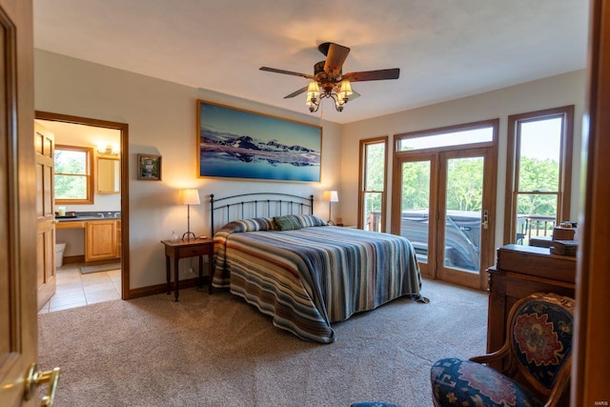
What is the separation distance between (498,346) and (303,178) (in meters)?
4.17

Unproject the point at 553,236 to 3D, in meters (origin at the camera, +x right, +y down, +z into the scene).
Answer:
(1.37, 0.18, 1.62)

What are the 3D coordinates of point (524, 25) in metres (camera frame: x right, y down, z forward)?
(1.84, -1.49, 2.45)

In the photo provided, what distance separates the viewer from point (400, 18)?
94.3 inches

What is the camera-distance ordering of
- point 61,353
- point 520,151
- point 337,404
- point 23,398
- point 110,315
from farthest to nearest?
point 520,151
point 110,315
point 61,353
point 337,404
point 23,398

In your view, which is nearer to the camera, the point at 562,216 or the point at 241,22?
the point at 241,22

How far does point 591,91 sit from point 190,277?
4.46 meters

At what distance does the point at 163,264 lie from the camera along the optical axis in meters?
3.95

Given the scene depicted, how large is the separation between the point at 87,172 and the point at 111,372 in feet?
15.8

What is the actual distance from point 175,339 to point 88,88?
116 inches

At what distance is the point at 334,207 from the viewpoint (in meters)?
6.07

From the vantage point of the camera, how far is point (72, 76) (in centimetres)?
324

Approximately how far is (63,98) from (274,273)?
9.79ft

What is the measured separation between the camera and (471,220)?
4312mm

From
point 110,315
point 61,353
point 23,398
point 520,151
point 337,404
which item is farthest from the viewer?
point 520,151

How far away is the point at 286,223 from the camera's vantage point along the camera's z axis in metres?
4.44

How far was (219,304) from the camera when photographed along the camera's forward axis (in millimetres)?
3529

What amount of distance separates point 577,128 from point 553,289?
2933 mm

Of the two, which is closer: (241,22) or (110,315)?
(241,22)

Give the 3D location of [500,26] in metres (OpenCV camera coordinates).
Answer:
(1.65, -1.49, 2.47)

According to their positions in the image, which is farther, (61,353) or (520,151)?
(520,151)

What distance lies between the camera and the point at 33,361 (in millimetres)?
742

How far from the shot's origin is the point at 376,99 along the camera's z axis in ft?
14.6
